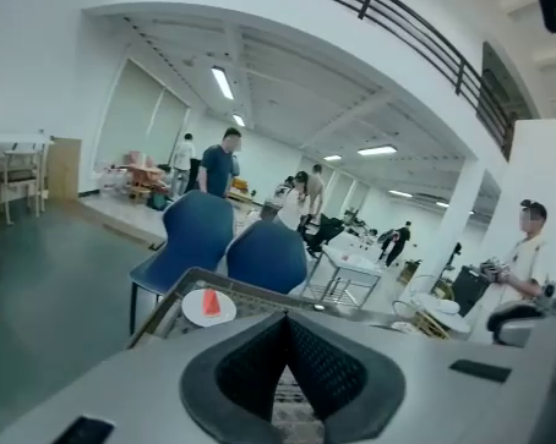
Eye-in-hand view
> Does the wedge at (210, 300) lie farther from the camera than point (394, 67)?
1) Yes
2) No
2
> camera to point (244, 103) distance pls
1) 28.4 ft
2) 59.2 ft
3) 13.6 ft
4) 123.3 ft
3
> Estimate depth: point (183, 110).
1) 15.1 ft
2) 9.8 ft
1
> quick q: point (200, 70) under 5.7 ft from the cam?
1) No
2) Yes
1
